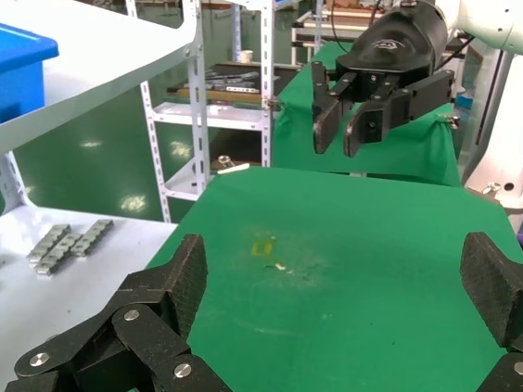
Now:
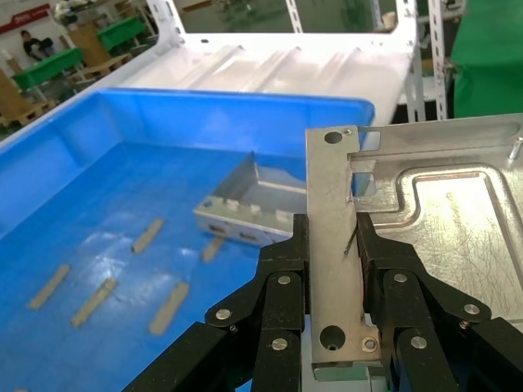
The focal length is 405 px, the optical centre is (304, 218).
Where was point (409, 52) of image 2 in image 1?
[180, 45]
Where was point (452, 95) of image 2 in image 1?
[272, 129]
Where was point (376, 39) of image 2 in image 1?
[154, 27]
